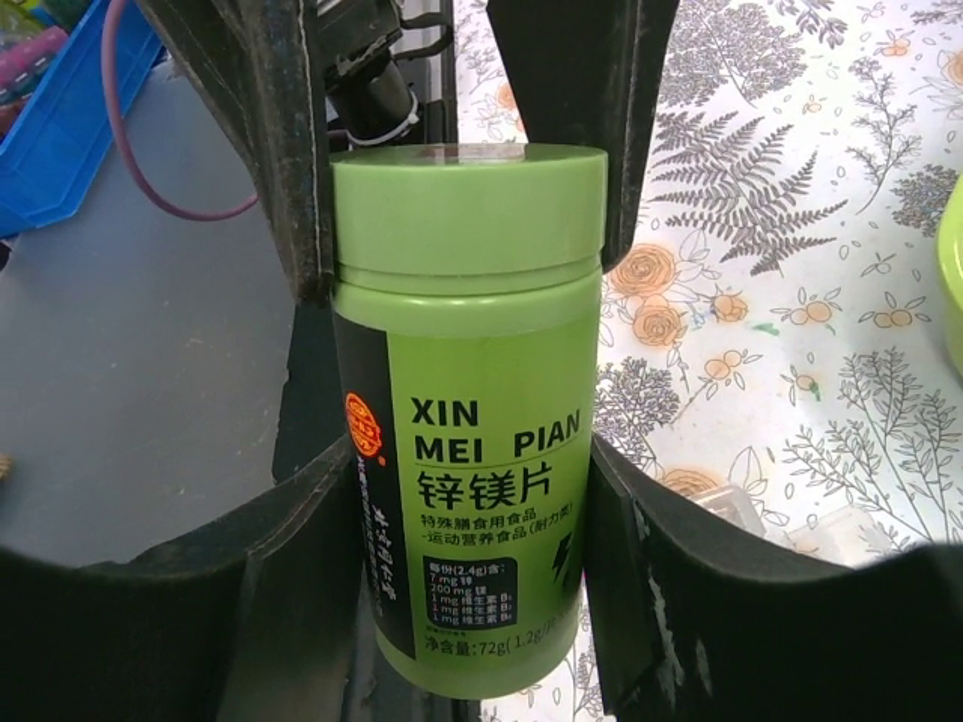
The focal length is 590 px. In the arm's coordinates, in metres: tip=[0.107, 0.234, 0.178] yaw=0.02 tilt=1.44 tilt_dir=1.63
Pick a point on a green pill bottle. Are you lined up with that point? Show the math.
Green pill bottle: at (470, 286)
Spot straight below the gripper: (476, 443)
Offset right in the picture ≈ 0.021 m
Offset up in the picture ≈ -0.006 m (measured parallel to the ground, though from here the point appears above the landing spot)
Picture right, in the arm's axes = (cos(yaw), sin(yaw)) = (cos(0.02), sin(0.02)) = (1.000, 0.020)
Picture up, in the arm's axes = (-sin(yaw), cos(yaw)) = (-0.020, 1.000)
Move = offset right * picture right + offset up * picture up = 0.021 * (1.000, 0.020) + (-0.006) * (-0.020, 1.000) = (0.021, -0.006) m
New position = tip + move = (0.107, 0.234) + (0.021, -0.006) = (0.128, 0.228) m
Distance to move = sqrt(0.021^2 + (-0.006)^2) = 0.022 m
Lined up (within 0.02 m)? 0.022 >= 0.02, so no
